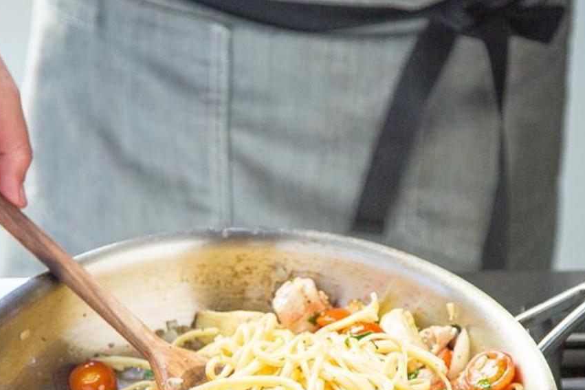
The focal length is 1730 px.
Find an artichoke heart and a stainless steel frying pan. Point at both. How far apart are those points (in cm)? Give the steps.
Artichoke heart: pixel (224, 319), depth ≈ 87.6 cm
Stainless steel frying pan: pixel (238, 283), depth ≈ 87.7 cm
Gap in the image plane ≈ 1.9 cm
Depth gap = 87.7 - 87.6 = 0.1 cm
Total distance = √(gap in the image plane² + depth gap²) = √(1.9² + 0.1²) = 1.9 cm
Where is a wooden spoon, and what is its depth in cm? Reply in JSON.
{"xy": [95, 295], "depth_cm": 82.4}
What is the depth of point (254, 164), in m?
1.10
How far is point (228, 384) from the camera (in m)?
0.82
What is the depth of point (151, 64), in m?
1.07
